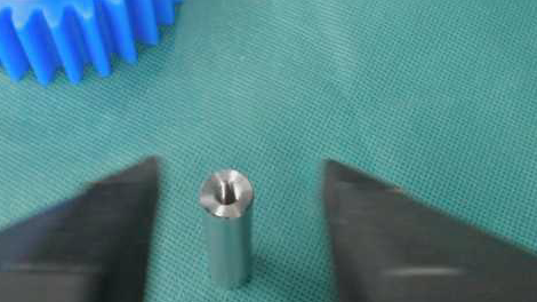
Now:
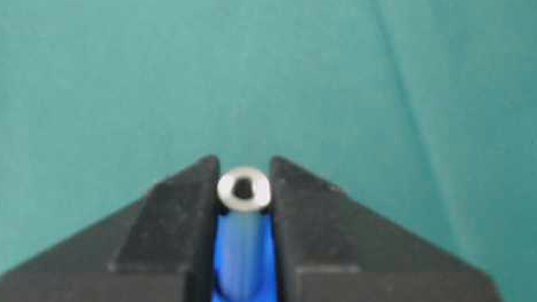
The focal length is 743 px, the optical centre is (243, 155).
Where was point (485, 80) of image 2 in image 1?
out of view
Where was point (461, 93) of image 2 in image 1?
out of view
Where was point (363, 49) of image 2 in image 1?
out of view
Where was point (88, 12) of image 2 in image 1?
out of view
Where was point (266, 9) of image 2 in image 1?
out of view
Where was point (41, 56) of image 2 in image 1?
out of view
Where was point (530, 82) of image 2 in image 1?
out of view
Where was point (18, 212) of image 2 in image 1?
out of view
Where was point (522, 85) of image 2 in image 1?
out of view
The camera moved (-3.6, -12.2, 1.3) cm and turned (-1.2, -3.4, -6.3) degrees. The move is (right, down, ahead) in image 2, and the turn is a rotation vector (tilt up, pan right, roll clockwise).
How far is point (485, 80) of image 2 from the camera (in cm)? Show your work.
In image 1: out of view, so can't triangulate
Depth ≈ 28.4 cm
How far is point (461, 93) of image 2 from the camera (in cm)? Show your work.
In image 1: out of view, so can't triangulate
Depth ≈ 28.1 cm
